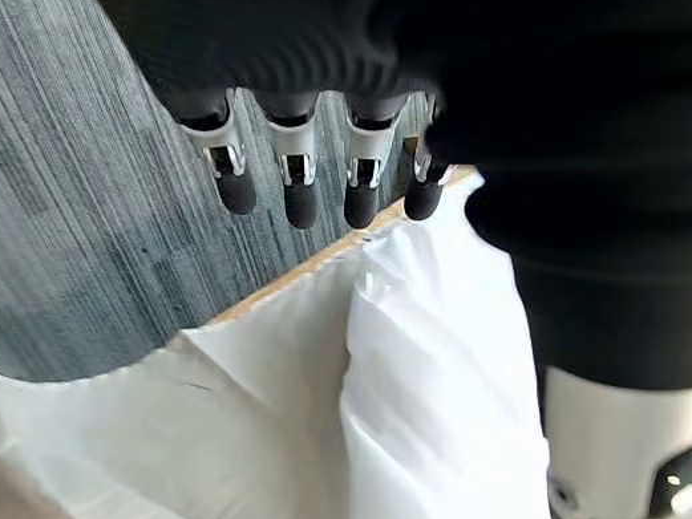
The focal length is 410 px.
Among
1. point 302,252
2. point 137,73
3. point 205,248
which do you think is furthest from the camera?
point 302,252

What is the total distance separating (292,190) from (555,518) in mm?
138

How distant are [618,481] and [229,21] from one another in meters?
0.094

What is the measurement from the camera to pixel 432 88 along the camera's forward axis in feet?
0.213

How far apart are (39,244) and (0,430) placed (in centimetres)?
36.0

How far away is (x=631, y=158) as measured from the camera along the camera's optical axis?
48 millimetres

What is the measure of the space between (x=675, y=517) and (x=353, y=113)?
0.123 m

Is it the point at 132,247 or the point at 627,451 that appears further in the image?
the point at 132,247

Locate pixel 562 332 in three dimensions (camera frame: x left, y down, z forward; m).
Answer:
(-0.031, 0.011, 0.061)

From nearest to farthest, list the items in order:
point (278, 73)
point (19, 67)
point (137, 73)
point (278, 73) < point (19, 67) < point (137, 73)

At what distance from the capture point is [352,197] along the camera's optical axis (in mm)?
176

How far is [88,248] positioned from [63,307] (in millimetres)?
89

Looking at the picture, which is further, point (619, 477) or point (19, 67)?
point (19, 67)

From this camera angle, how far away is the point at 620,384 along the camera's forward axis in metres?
0.059

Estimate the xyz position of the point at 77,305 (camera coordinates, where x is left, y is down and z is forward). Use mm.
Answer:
(383, 67, 576)

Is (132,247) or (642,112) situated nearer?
(642,112)

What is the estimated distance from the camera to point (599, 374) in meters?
0.060

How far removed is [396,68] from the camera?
68mm

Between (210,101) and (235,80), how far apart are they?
0.107ft

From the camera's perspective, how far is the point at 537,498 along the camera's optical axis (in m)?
0.255

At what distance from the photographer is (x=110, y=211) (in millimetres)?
591

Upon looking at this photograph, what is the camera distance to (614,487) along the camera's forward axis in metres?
0.065

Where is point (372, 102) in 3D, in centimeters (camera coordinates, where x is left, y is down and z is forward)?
(-0.7, -4.3, 12.0)
